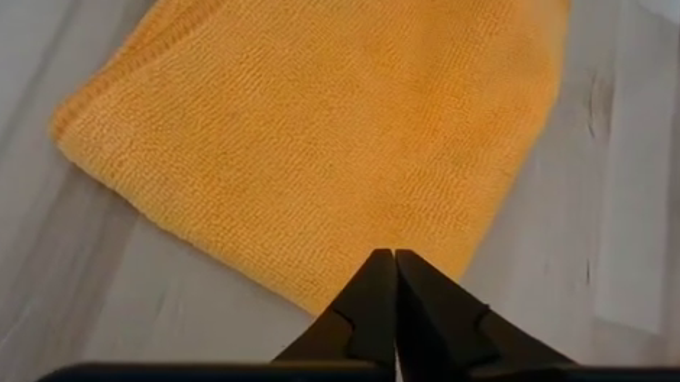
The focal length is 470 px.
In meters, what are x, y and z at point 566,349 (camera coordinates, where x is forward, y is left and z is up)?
(0.203, -0.101, -0.071)

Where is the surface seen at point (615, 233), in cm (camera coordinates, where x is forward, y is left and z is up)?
(22.6, -13.7, -2.1)

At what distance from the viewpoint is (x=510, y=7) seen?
0.726 feet

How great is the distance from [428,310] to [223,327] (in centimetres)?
11.1

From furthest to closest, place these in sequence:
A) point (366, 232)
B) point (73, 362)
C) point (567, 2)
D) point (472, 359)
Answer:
point (567, 2), point (366, 232), point (73, 362), point (472, 359)

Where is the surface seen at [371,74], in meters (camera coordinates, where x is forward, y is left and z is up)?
(0.202, -0.014, 0.050)

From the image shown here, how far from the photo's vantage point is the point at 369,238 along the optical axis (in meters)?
0.185

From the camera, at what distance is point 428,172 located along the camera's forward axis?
198mm

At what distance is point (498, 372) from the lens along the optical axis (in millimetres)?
54

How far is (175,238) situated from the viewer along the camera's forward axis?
0.553 feet

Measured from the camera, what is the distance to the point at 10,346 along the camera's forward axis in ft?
0.485

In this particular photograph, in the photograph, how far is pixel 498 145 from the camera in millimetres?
210

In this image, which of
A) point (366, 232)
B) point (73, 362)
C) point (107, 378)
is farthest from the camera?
point (366, 232)

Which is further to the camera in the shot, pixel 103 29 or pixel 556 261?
pixel 556 261

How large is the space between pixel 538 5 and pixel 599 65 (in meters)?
0.051

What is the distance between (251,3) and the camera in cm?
19.4

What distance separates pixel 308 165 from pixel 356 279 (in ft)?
0.336

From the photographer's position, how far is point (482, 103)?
0.697 ft

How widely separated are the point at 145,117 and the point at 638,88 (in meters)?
0.252

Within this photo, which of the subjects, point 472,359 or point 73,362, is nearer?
point 472,359

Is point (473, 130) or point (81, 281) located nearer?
point (81, 281)

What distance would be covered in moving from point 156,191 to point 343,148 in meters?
0.072
